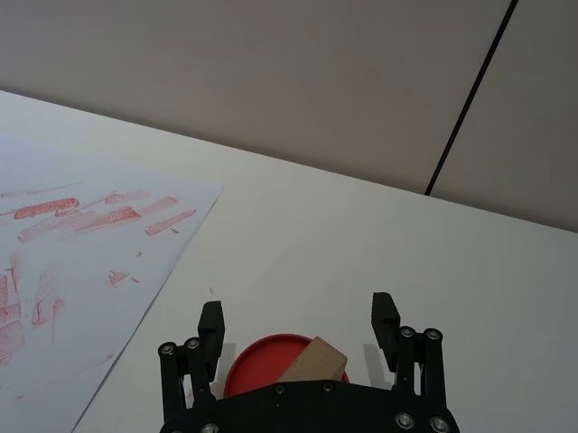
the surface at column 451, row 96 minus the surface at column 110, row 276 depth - 2.0 in.
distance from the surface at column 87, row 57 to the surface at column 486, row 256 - 16.6 in.
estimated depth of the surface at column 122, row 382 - 7.5 in.
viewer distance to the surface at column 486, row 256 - 11.5 in.
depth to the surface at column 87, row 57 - 14.1 in.
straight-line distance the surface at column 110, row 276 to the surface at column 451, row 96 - 11.4 in.
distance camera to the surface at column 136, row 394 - 7.3 in.
